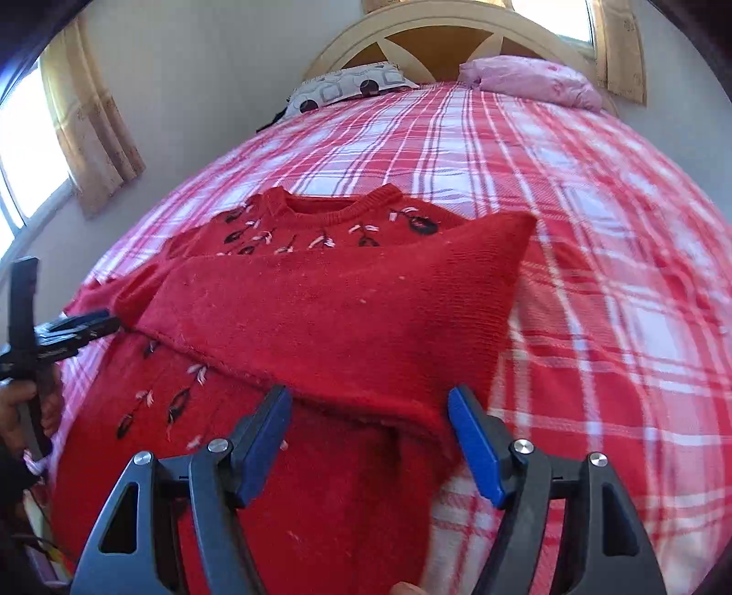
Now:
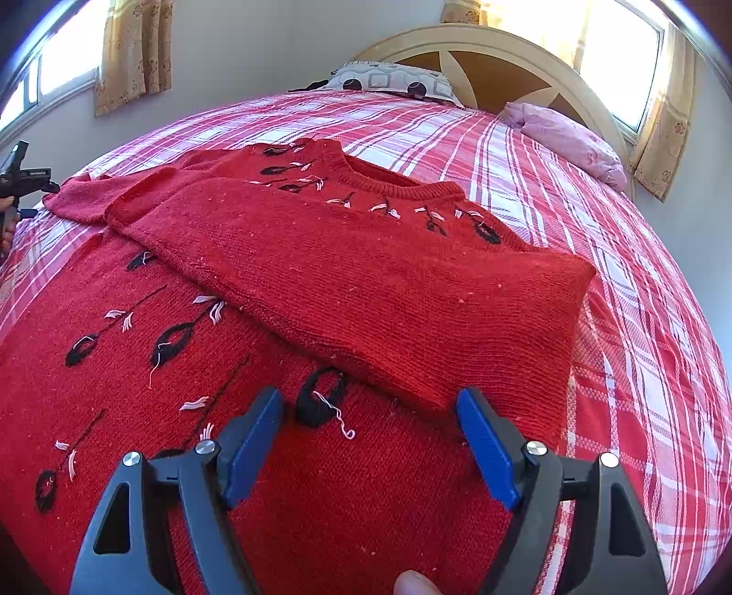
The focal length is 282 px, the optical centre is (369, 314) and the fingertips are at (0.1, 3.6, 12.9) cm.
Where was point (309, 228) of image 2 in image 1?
[252, 285]
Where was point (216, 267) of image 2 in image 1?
[192, 339]
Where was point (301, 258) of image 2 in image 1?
[246, 313]
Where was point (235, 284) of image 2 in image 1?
[204, 350]
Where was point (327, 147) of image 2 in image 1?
[271, 197]
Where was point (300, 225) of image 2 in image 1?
[246, 284]
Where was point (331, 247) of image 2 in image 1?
[266, 296]
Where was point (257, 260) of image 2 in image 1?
[218, 325]
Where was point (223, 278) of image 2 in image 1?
[197, 347]
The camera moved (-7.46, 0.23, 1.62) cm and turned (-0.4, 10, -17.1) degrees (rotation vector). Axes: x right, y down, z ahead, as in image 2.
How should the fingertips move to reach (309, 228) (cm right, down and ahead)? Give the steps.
Match in image 1: (252, 285)
Lens distortion: small
Without the rotation = (252, 285) rotated by (0.4, -10, 17.1) degrees = (206, 236)
Parallax in x = 206 − 309 = -103 px
Pixels from centre = 206 − 369 = -163 px
Depth = (focal length × move right − pixels from centre × move ahead) / parallax = (282 × (-7.46) − (-163) × 1.62) / (-103) = (-2103.72 − (-264.06)) / (-103) = -1839.66 / (-103) = 17.9 cm
Right of the camera ≈ -4.0 cm
Down from the camera ≈ -5.7 cm
Offset = (right, down, depth) − fingertips = (-4.0, -5.7, 17.9) − (0.1, 3.6, 12.9) = (-4.1, -9.3, 5.0) cm
Between the fingers? no
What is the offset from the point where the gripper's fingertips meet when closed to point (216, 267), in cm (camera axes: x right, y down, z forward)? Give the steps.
Match in image 1: (192, 339)
Lens distortion: too large to triangulate
Depth ≈ 13.8 cm
Right of the camera ≈ -8.5 cm
Down from the camera ≈ -2.6 cm
Offset = (right, down, depth) − fingertips = (-8.5, -2.6, 13.8) − (0.1, 3.6, 12.9) = (-8.6, -6.2, 0.9) cm
Between the fingers? no
